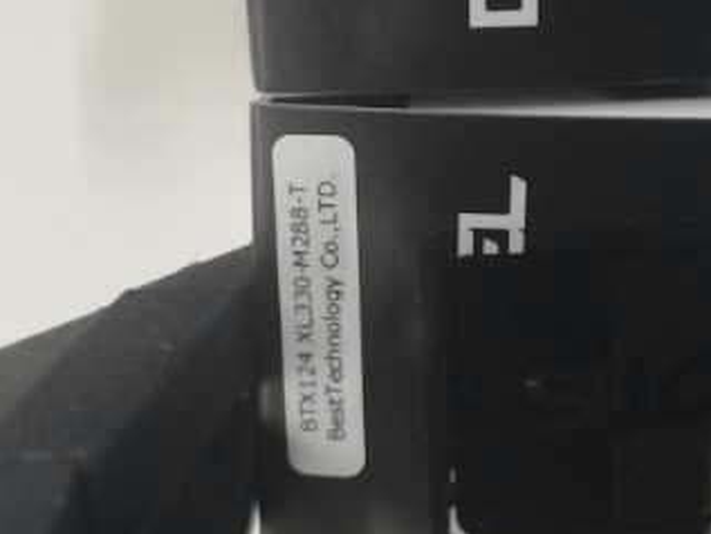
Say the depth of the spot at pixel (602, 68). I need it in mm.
134 millimetres

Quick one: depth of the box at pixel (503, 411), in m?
0.144 metres

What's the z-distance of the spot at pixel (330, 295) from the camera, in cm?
14.4 centimetres

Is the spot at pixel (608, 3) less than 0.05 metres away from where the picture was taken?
no

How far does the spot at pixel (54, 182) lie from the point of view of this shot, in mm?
192 millimetres

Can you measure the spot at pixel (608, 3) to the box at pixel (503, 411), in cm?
4.1 centimetres

